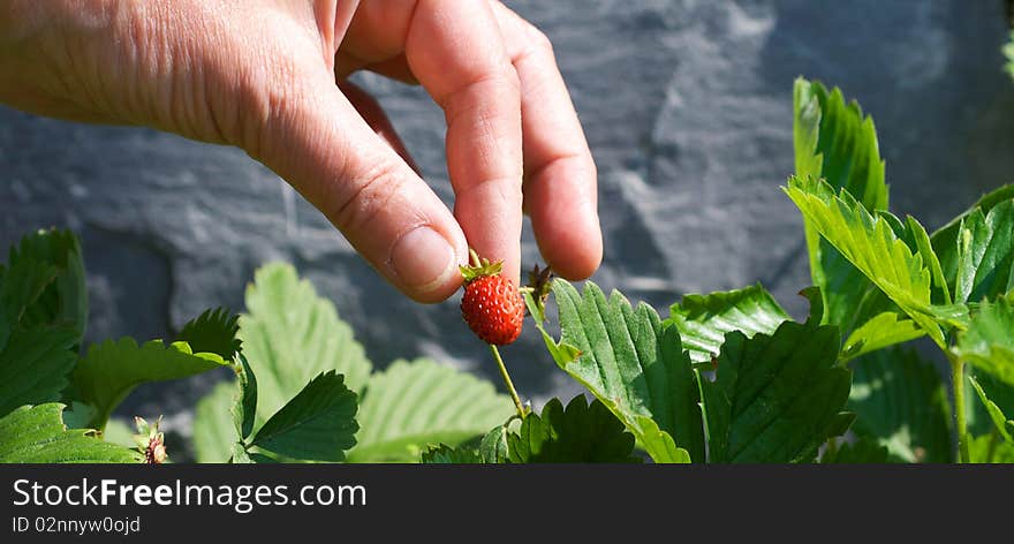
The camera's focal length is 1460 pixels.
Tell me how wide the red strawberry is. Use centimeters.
1.4 centimetres.
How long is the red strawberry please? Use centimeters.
2.1 centimetres.
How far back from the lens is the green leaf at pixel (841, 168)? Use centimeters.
33.3 centimetres.
